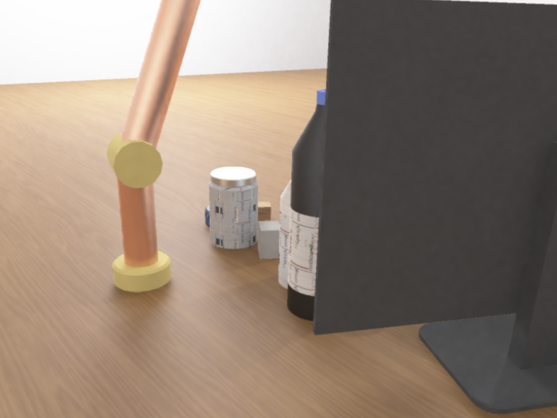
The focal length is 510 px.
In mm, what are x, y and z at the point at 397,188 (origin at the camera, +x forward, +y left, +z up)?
(523, -121, 21)

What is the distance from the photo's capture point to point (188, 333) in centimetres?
68.4

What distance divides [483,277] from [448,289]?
44 mm

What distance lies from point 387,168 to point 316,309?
0.547 feet

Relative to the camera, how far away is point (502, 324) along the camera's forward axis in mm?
704

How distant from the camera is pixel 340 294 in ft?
1.81

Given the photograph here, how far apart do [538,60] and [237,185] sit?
0.52 m

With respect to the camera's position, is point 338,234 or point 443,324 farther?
point 443,324

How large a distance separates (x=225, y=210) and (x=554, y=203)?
0.53 metres

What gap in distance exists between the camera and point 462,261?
0.57 metres

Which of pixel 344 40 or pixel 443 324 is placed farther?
pixel 443 324

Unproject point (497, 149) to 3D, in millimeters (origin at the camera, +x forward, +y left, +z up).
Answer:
(532, -226, 62)

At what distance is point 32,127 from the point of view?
1.91 meters

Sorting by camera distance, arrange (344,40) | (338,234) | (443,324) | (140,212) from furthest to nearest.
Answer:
(140,212) > (443,324) > (338,234) > (344,40)

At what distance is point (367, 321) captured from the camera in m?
0.57

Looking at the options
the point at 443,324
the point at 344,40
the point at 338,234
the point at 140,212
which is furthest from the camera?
the point at 140,212

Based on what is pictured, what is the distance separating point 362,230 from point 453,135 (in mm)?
131

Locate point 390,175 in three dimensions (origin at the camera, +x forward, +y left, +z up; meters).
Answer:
(0.516, -0.113, 0.034)

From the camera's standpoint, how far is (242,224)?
0.91 meters

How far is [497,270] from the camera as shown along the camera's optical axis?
1.923ft

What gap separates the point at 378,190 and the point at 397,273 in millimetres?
101

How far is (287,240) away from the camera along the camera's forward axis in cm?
77.8
